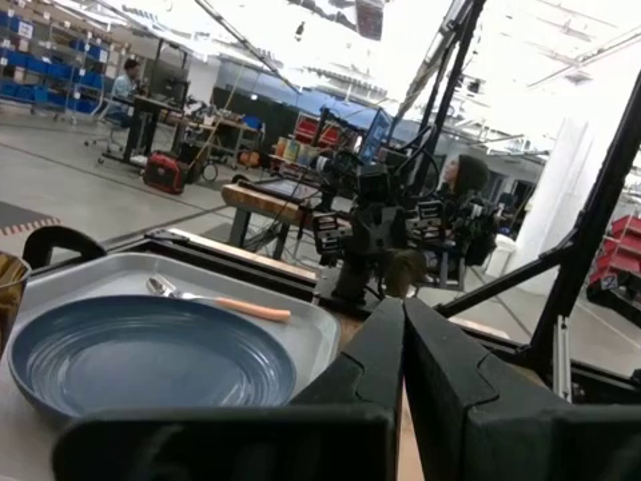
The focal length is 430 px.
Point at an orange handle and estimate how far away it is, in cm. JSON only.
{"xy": [273, 314], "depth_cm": 64.9}
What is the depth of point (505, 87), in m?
4.829
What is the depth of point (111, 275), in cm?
59.8
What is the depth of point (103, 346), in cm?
44.9
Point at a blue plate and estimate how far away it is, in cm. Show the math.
Position in the image: (120, 352)
Opposite edges: (9, 364), (280, 344)
Span in the image = sqrt((280 - 9)^2 + (364 - 344)^2) = 272 px
Physical span ≈ 26.3 cm
Depth = focal length * physical span / span in the image = 430 * 26.3 / 272 = 41.6 cm
